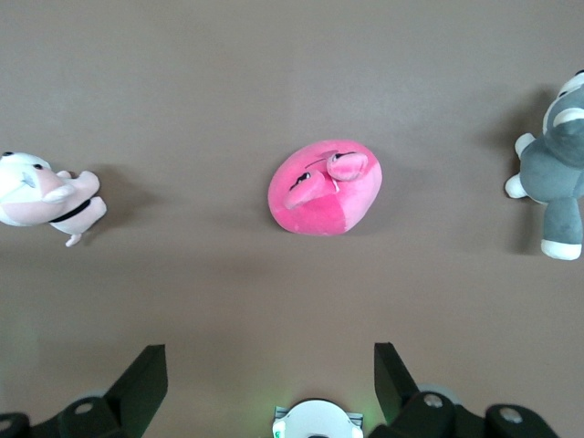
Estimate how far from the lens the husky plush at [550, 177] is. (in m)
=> 0.54 m.
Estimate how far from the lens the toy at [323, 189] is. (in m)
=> 0.49 m.
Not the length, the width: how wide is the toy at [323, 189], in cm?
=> 18 cm.
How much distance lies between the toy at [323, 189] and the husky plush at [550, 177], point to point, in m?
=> 0.36 m.
